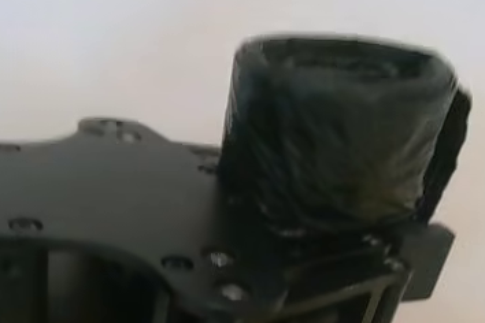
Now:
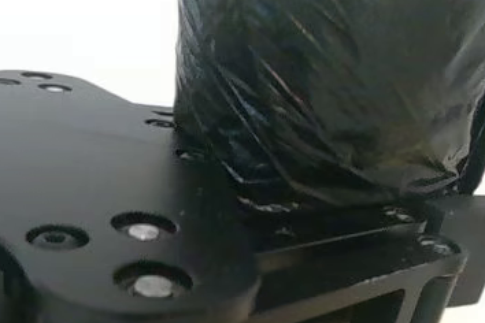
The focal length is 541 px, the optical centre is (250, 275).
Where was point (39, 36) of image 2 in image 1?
[66, 43]
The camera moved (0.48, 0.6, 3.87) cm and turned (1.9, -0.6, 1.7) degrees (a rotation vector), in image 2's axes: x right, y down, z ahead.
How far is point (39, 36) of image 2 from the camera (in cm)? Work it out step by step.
In image 1: (66, 43)
Lens distortion: small
With the camera's turn undone = (66, 43) rotated by (-1.9, 0.6, -1.7) degrees = (68, 70)
Shift in y = 70 - 36 = 34 px
Pixels from centre = 70 - 275 = -205 px
Depth = (focal length * move down - pixels from centre * move ahead) / shift = (541 * 0.6 - (-205) * 3.87) / 34 = (324.6 - (-793.35)) / 34 = 1117.95 / 34 = 32.9 cm
